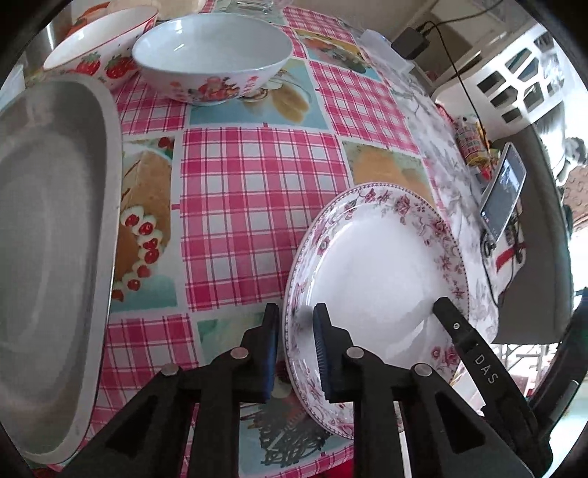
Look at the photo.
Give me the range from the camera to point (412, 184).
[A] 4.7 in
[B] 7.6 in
[B] 7.6 in
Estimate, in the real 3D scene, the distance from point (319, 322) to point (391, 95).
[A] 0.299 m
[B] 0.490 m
[A] 0.299 m
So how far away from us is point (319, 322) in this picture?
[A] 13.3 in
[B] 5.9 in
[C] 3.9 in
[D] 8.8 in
[C] 3.9 in
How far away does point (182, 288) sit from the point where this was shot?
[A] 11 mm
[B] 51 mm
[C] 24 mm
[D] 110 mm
[D] 110 mm
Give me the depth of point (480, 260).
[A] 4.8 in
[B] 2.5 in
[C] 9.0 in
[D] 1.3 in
[C] 9.0 in
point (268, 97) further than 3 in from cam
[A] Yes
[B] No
[A] Yes
